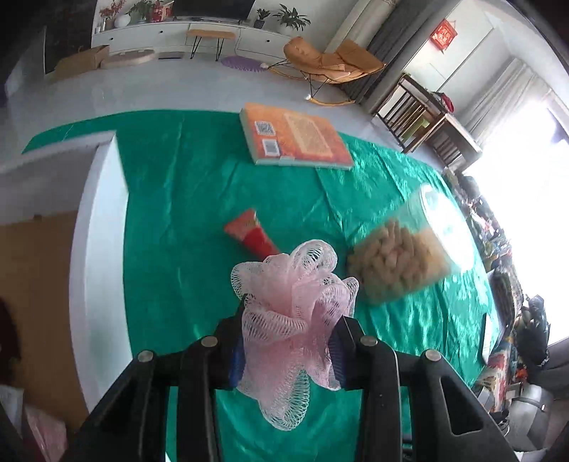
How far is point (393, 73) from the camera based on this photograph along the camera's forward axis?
1.61m

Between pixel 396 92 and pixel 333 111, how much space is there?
0.86 metres

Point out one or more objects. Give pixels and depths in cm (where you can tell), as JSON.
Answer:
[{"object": "pink mesh bath pouf", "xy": [296, 312]}, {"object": "white box", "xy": [95, 248]}, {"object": "orange book", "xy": [296, 135], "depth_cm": 36.0}, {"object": "jar", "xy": [409, 248], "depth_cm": 22.1}, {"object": "green tablecloth", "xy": [185, 199], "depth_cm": 25.1}, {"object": "red tube", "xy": [251, 235], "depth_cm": 23.9}]

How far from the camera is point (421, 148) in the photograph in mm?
2258

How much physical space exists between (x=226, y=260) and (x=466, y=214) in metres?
1.12

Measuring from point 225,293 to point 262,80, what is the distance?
81.48 inches

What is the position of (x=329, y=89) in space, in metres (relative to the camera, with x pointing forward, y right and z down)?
(1.988, 0.469, -1.747)

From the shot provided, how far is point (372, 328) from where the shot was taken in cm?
27.3

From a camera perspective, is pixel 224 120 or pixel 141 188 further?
pixel 224 120

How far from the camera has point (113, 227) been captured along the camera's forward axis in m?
0.17

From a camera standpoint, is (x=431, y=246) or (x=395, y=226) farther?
(x=395, y=226)

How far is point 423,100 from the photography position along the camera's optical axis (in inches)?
61.51

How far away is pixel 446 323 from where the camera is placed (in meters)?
0.34

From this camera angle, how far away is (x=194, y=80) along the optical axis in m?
1.27

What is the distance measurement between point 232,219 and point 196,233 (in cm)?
4.9

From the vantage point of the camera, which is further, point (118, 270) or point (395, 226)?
point (395, 226)

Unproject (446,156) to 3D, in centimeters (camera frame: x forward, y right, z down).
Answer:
(243.2, 235.6, -131.2)

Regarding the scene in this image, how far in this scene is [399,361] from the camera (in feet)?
0.22
